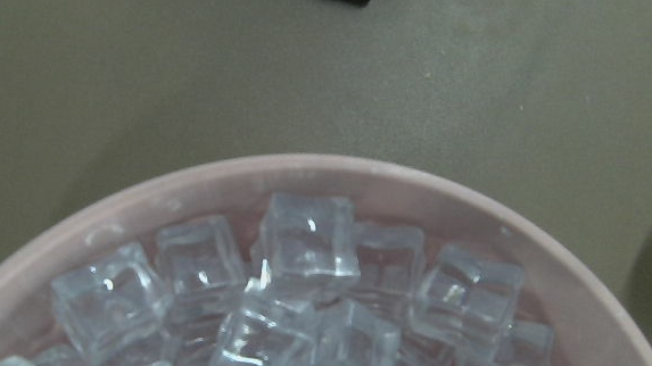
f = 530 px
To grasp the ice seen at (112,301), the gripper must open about 2.7 cm.
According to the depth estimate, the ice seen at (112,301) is 13.7 cm from the camera.
